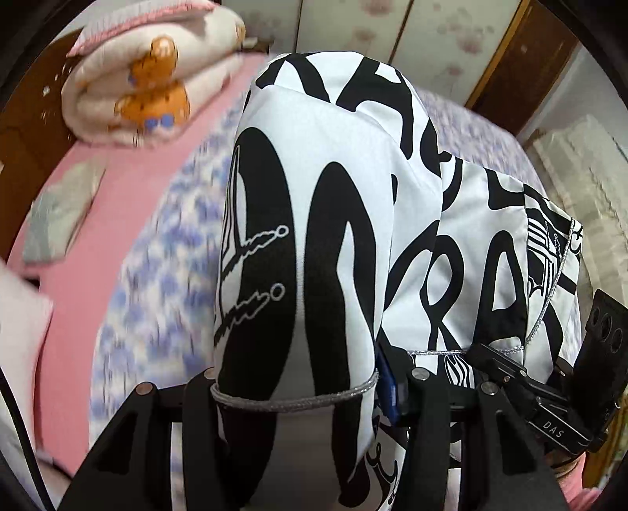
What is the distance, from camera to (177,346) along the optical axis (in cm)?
32.9

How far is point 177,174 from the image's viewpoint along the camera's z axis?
1.520ft

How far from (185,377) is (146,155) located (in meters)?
0.557

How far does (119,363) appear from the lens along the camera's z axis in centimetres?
28.9

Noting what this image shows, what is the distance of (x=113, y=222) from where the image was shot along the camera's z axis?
1.304ft

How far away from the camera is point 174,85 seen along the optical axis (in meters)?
0.432

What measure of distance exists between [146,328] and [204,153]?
1.362 ft

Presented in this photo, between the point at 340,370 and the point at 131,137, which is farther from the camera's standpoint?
the point at 131,137

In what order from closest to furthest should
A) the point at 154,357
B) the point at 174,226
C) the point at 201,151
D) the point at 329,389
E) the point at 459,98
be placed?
the point at 329,389
the point at 154,357
the point at 174,226
the point at 201,151
the point at 459,98

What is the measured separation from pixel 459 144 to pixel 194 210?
0.924 m

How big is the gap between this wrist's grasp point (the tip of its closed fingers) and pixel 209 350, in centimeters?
28.5

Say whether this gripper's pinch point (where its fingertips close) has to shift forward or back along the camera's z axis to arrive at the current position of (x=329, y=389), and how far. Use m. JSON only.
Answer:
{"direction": "back", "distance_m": 0.074}

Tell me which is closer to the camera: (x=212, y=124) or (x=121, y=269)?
(x=121, y=269)

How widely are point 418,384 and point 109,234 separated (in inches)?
23.10

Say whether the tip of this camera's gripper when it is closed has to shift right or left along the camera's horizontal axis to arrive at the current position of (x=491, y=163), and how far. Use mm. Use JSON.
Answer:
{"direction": "right", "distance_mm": 720}

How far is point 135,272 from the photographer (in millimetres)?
353

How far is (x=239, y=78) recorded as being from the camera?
0.688 m

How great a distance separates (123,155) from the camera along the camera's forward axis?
47.0cm

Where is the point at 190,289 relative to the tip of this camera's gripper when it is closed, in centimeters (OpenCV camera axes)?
(-20.8, 0.7, 23.8)

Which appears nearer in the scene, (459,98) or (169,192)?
(169,192)

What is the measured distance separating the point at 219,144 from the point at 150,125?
0.696 feet

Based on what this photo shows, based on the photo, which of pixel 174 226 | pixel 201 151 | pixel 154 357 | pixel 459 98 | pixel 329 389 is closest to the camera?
pixel 329 389

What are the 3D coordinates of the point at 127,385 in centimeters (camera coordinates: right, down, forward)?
(-31.8, 20.4, 27.8)

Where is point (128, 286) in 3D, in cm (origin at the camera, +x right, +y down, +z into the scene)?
(-33.8, 3.8, 34.2)

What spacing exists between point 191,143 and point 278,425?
0.671m

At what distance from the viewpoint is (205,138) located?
20.61 inches

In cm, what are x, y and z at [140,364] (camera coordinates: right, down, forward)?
(-29.1, 16.6, 30.0)
